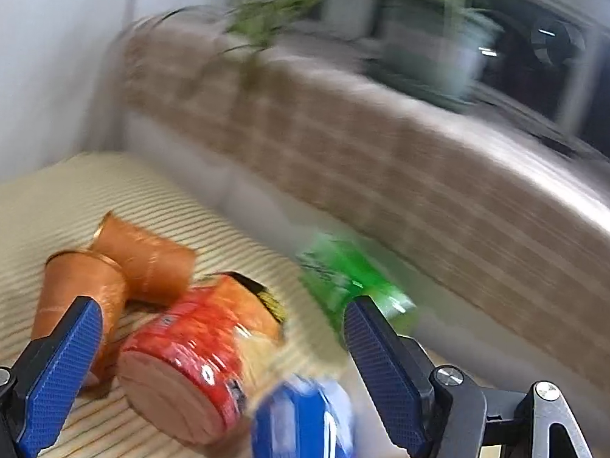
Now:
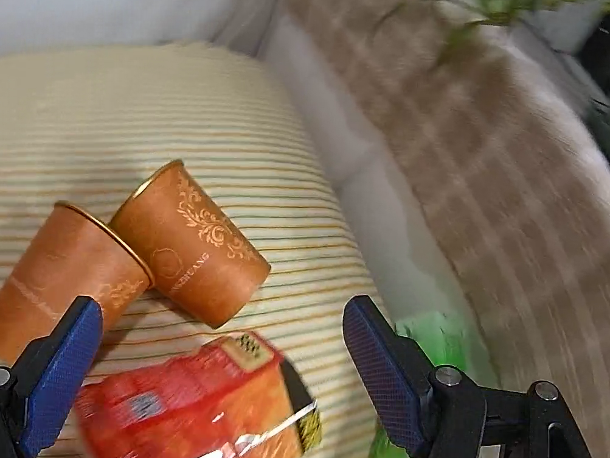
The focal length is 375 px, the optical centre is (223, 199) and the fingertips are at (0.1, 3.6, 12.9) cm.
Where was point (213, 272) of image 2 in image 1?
[164, 262]
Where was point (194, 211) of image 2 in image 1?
[135, 232]
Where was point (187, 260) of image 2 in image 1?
[144, 261]
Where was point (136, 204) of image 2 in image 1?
[98, 243]
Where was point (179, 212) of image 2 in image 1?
[126, 235]
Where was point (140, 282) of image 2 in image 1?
[123, 285]
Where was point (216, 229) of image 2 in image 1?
[153, 237]
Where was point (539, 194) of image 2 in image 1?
[338, 127]
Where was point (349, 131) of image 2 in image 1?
[208, 168]
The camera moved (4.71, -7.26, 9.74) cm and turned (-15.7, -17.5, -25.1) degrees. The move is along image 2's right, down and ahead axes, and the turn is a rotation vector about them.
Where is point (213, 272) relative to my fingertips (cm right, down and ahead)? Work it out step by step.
In image 1: (164, 262)
Lens distortion: small
With the camera's turn undone = (164, 262) rotated by (15.7, 17.5, 25.1) degrees = (278, 155)
Disparity in y = 155 - 272 = -117 px
Pixels from centre = 155 - 199 = -44 px
Depth = (focal length * move down - pixels from centre * move ahead) / disparity = (375 * (-7.26) - (-44) * 9.74) / (-117) = (-2722.5 - (-428.56)) / (-117) = -2293.94 / (-117) = 19.6 cm
Right of the camera = (x - centre x) * depth / focal length = (213 - 223) * 19.6 / 375 = -0.5 cm
Down from the camera = (y - centre y) * depth / focal length = (272 - 199) * 19.6 / 375 = 3.8 cm
Offset = (right, down, depth) - fingertips = (-0.5, 3.8, 19.6) - (0.1, 3.6, 12.9) = (-0.6, 0.2, 6.7) cm
Between the fingers? no
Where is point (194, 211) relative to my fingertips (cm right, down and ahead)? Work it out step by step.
In image 1: (135, 232)
Lens distortion: small
With the camera's turn undone = (135, 232) rotated by (15.7, 17.5, 25.1) degrees = (265, 116)
Disparity in y = 116 - 211 = -95 px
Pixels from centre = 116 - 199 = -83 px
Depth = (focal length * move down - pixels from centre * move ahead) / disparity = (375 * (-7.26) - (-83) * 9.74) / (-95) = (-2722.5 - (-808.42)) / (-95) = -1914.08 / (-95) = 20.1 cm
Right of the camera = (x - centre x) * depth / focal length = (194 - 223) * 20.1 / 375 = -1.6 cm
Down from the camera = (y - centre y) * depth / focal length = (211 - 199) * 20.1 / 375 = 0.6 cm
Offset = (right, down, depth) - fingertips = (-1.6, 0.6, 20.1) - (0.1, 3.6, 12.9) = (-1.7, -3.0, 7.2) cm
Between the fingers? no
